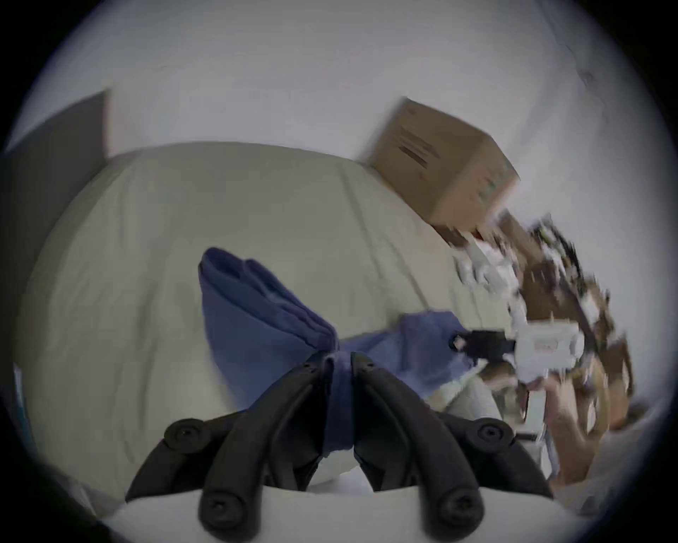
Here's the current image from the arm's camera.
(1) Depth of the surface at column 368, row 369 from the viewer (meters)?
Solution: 0.088 meters
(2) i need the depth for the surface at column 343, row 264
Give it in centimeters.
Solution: 45.0 centimeters
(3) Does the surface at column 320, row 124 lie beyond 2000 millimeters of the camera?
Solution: no
